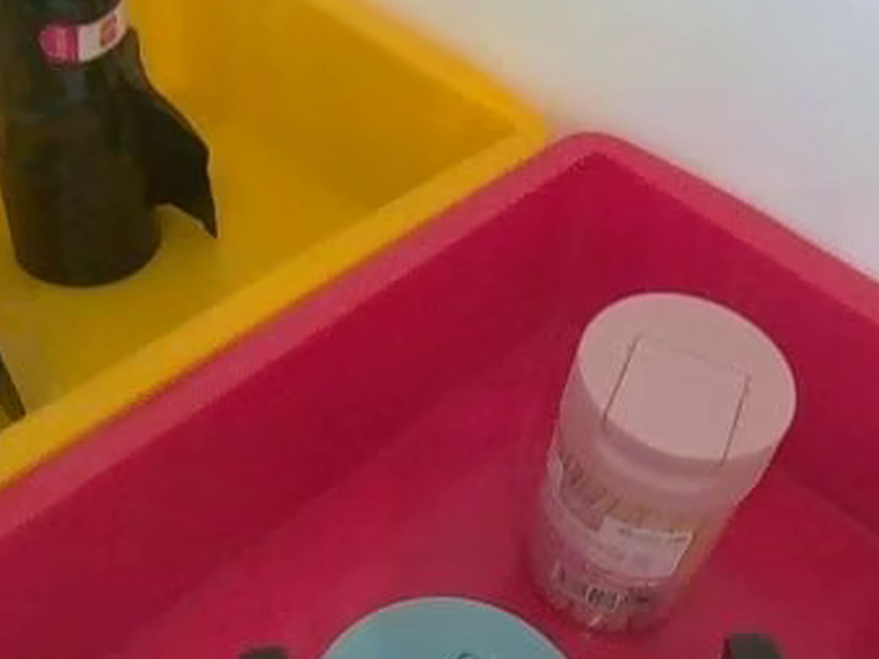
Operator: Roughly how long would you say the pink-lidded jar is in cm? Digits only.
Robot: 8.6
